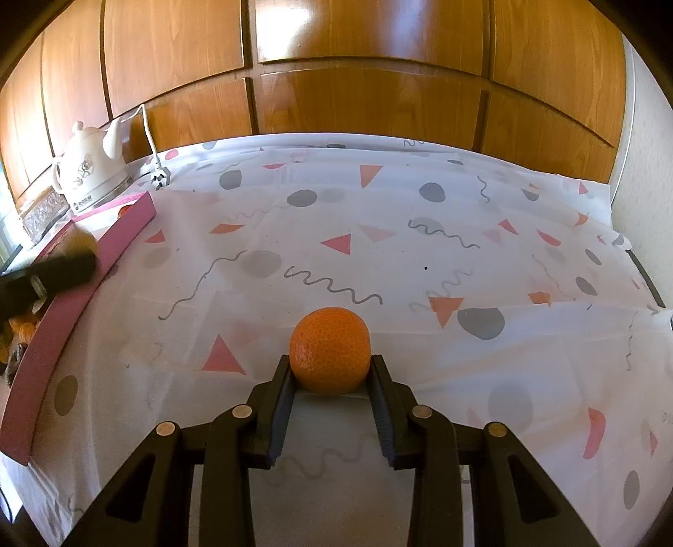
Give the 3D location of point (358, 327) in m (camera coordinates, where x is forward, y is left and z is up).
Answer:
(0.107, -0.012, -0.014)

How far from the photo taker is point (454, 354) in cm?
12.6

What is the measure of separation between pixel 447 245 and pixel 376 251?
6.3 centimetres

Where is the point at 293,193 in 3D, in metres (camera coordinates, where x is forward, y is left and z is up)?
(0.257, 0.038, 0.105)

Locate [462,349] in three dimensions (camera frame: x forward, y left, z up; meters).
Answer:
(0.128, -0.074, -0.031)

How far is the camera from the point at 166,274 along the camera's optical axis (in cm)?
17.2

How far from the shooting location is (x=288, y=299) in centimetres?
15.6

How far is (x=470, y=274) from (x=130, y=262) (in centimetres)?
28.4

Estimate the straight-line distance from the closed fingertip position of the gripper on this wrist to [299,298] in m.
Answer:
0.047

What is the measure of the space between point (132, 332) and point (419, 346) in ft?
0.583

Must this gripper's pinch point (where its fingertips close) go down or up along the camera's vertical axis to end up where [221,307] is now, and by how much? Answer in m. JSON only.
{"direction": "up", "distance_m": 0.028}

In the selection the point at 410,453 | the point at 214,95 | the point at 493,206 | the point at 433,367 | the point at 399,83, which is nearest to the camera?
the point at 410,453

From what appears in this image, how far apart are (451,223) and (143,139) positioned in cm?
60.0

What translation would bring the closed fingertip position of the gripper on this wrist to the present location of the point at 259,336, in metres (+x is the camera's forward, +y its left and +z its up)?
(0.007, 0.039, 0.013)

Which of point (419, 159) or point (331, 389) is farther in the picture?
point (419, 159)

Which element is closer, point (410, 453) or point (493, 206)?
point (410, 453)

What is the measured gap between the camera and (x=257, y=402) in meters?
0.084

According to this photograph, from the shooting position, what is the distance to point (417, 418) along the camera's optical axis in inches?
2.82

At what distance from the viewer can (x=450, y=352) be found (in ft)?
0.417

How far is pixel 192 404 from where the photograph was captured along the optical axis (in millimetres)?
105

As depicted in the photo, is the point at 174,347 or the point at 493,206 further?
the point at 493,206

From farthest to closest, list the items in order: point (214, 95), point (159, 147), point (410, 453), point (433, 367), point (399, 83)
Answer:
point (159, 147) > point (214, 95) > point (399, 83) > point (433, 367) > point (410, 453)

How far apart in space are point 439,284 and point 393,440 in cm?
12.2

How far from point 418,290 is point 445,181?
169 mm

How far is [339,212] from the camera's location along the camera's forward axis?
0.229m

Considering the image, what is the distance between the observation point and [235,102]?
0.335 meters

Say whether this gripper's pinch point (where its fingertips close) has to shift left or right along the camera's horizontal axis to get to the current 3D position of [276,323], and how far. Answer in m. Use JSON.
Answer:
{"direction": "left", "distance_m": 0.031}
